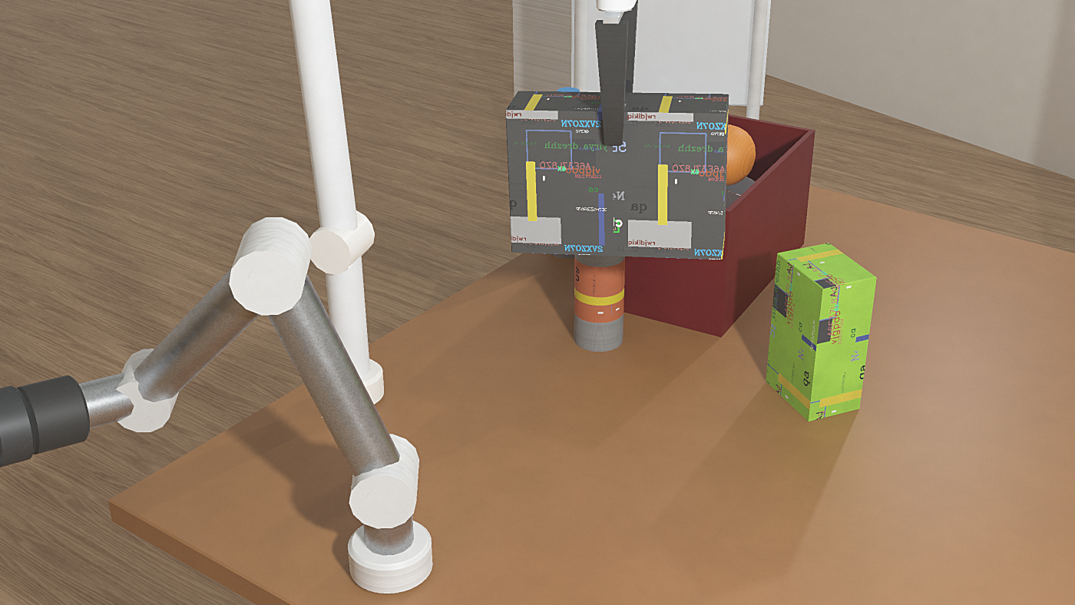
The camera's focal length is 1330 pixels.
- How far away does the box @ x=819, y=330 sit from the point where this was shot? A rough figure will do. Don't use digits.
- one hundred forty-two centimetres
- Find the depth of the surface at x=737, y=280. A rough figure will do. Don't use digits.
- one hundred sixty-five centimetres
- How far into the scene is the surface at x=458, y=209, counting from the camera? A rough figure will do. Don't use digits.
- three hundred seventy-eight centimetres
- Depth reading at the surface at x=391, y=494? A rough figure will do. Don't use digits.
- one hundred eighteen centimetres
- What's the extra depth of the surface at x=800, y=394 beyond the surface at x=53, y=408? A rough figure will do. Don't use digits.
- twenty-three centimetres
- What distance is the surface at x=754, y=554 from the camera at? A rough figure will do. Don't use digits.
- one hundred twenty-eight centimetres
